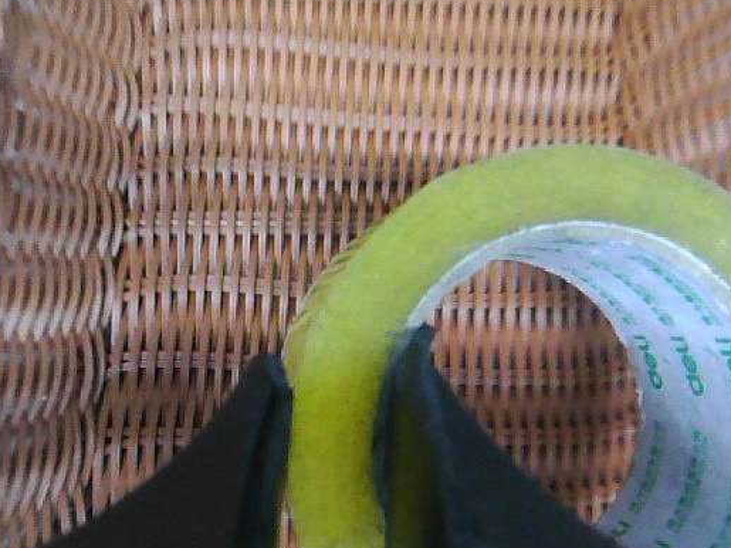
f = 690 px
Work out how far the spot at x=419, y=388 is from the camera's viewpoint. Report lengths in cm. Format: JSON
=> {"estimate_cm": 10.2}
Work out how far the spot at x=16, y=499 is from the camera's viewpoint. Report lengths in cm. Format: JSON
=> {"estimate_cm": 18.1}
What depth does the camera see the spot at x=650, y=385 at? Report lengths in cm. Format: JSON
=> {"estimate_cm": 16.7}
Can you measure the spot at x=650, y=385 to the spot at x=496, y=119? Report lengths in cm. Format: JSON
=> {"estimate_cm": 11.5}
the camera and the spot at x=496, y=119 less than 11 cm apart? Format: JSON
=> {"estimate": false}
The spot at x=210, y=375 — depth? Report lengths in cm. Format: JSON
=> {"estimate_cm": 21.9}
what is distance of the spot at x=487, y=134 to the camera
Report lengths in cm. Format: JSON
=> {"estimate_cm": 24.6}
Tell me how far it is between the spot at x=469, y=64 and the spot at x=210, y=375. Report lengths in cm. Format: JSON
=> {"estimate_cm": 14.1}
